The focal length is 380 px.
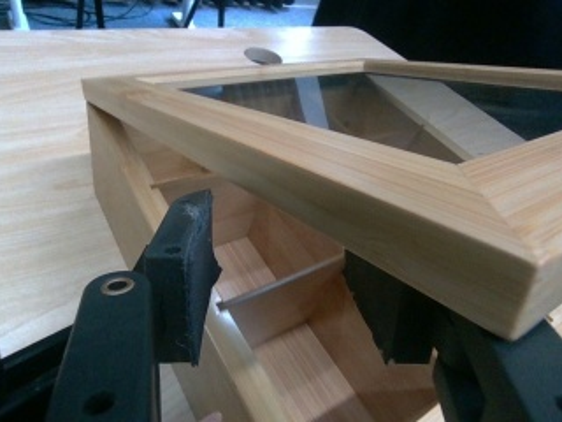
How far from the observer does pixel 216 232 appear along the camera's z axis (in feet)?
0.78

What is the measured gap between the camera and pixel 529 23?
1149mm

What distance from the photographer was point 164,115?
0.13 m

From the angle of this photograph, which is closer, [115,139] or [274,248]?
[115,139]

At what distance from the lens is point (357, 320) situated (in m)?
0.20

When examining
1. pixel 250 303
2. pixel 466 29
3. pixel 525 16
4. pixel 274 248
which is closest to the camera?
pixel 250 303

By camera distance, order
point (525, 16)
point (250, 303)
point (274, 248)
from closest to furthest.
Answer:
1. point (250, 303)
2. point (274, 248)
3. point (525, 16)

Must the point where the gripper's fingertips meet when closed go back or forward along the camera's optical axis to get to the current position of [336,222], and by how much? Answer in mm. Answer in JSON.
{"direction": "back", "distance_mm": 36}

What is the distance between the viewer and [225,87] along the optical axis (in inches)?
10.12

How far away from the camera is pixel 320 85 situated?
1.024 feet

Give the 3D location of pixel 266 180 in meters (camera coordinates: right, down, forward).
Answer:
(-0.004, -0.007, 0.091)

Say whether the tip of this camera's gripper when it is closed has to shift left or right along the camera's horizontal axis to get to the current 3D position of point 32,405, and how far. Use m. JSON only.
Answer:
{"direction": "left", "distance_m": 0.038}

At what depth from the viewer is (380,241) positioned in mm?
71

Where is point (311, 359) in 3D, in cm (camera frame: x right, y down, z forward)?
(1.7, 8.2, 21.4)

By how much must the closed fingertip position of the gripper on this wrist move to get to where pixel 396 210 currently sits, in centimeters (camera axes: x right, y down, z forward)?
(2.0, -0.8, -4.7)

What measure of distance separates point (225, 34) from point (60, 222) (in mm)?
366

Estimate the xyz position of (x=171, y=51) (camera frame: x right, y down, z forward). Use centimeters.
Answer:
(-12.7, -18.4, 43.0)

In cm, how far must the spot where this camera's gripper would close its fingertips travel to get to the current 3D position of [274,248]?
12.3

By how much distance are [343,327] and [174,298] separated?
14.9 cm

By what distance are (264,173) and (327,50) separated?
1.683 feet

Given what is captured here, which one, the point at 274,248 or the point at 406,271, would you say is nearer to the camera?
the point at 406,271

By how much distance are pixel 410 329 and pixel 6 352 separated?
19.4 centimetres

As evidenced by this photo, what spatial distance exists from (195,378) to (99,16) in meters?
1.17

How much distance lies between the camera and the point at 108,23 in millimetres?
1643

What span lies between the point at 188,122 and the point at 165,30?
41.7 centimetres

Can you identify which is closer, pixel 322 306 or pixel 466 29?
pixel 322 306

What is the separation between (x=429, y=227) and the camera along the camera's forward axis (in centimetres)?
6.3
